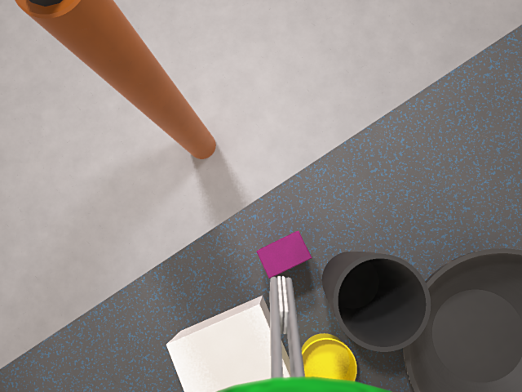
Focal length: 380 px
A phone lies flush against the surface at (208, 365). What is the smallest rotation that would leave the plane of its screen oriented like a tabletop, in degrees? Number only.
0
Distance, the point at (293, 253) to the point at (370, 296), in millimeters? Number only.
115
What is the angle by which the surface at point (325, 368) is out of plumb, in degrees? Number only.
90
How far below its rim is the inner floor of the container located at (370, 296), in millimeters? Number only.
117
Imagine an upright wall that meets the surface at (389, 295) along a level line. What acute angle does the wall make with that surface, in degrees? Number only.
2
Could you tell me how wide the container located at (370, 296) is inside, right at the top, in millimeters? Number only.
62
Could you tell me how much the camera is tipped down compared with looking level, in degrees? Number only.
83
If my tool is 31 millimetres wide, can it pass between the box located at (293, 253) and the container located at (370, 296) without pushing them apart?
no
